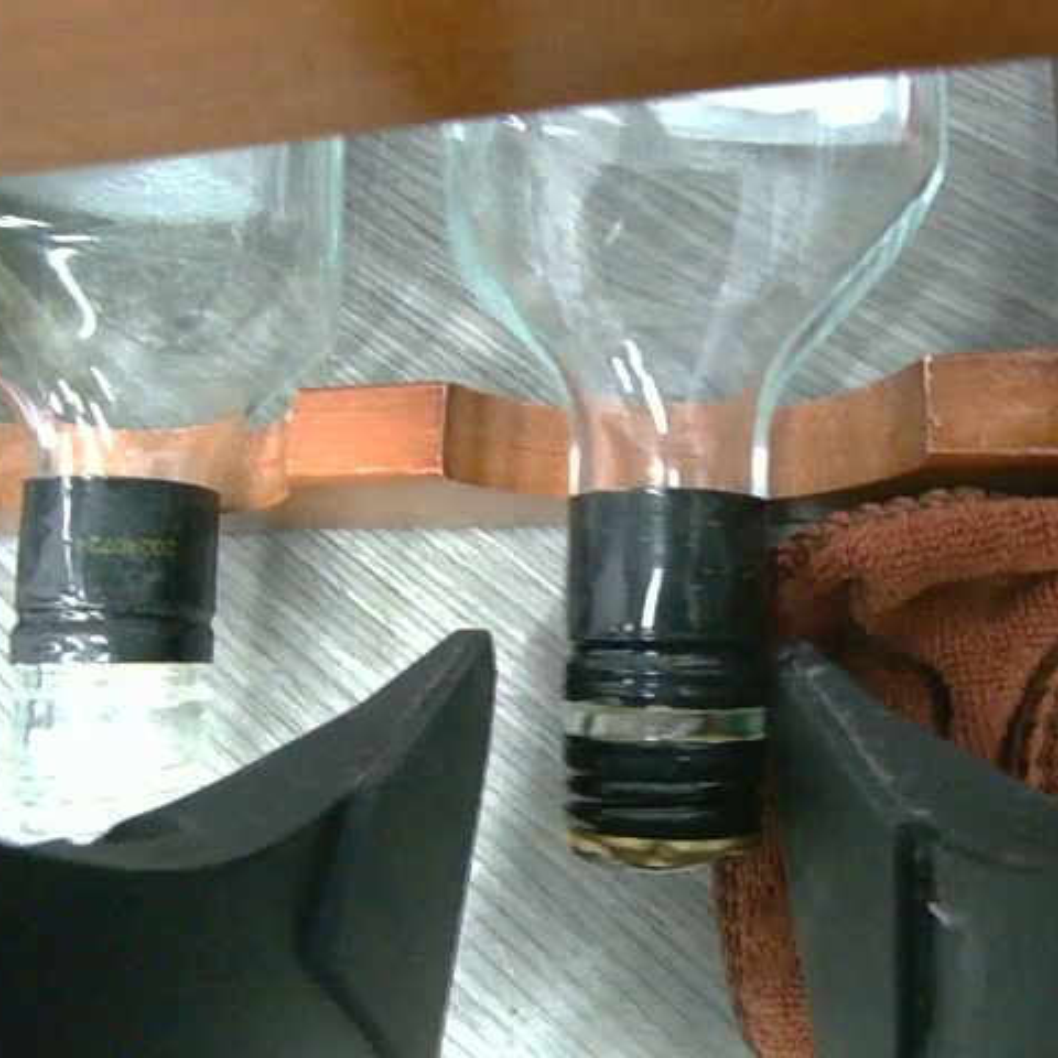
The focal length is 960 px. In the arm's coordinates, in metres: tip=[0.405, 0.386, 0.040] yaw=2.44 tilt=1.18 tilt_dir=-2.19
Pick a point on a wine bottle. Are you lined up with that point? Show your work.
Wine bottle: at (691, 287)
Where the gripper would land if lowered straight down: (623, 656)
Gap right in the picture ≈ 0.017 m
Gap up in the picture ≈ 0.040 m
Picture right, in the arm's axes = (cos(yaw), sin(yaw)) = (cos(2.44), sin(2.44)) = (-0.764, 0.645)
Picture up, in the arm's axes = (-sin(yaw), cos(yaw)) = (-0.645, -0.764)
Move = gap right * picture right + gap up * picture up = 0.017 * (-0.764, 0.645) + 0.040 * (-0.645, -0.764) = (-0.039, -0.020) m
Target = tip + move = (0.405, 0.386) + (-0.039, -0.020) = (0.366, 0.366) m
Distance to move = sqrt((-0.039)^2 + (-0.020)^2) = 0.044 m
Lined up (within 0.02 m)? 0.044 >= 0.02, so no
